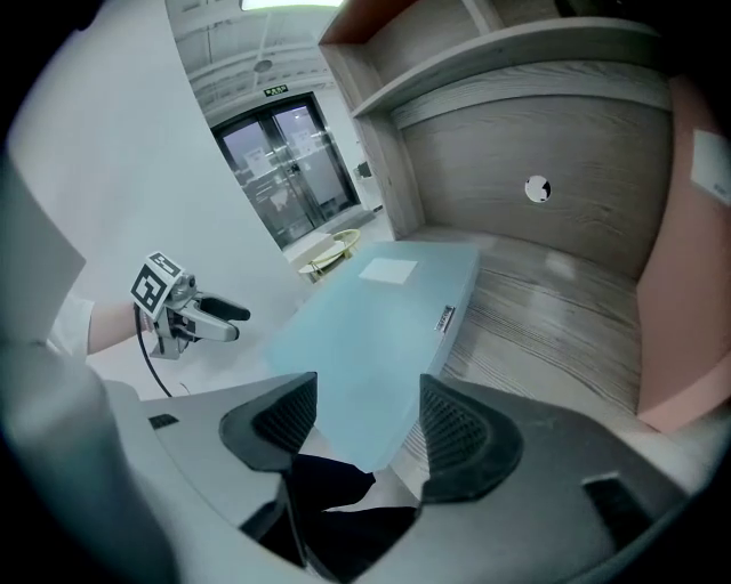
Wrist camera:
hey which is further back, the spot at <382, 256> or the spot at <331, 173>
Probably the spot at <331, 173>.
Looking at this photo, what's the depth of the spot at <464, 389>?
Depth: 6.6 cm.
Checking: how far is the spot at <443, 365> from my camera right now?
Close to 19.0 cm.
